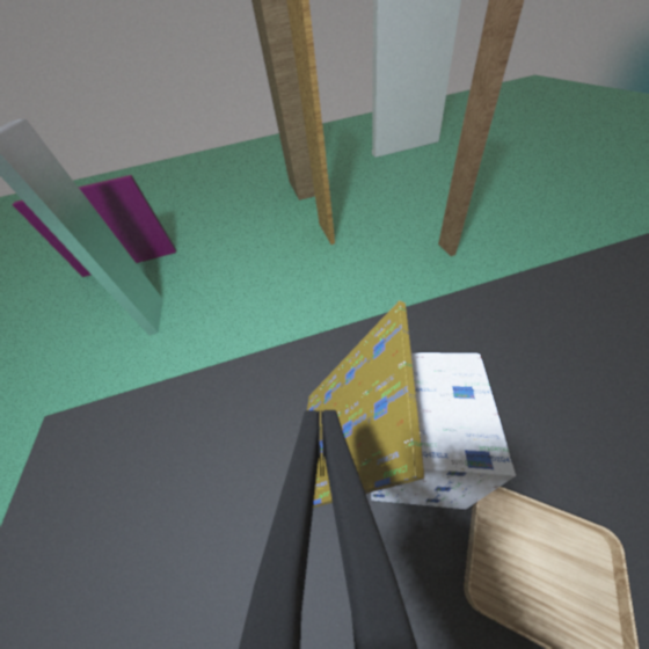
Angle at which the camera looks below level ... 48°
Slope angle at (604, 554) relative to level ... 1°
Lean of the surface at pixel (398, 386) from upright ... 30°
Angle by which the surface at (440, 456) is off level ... 0°
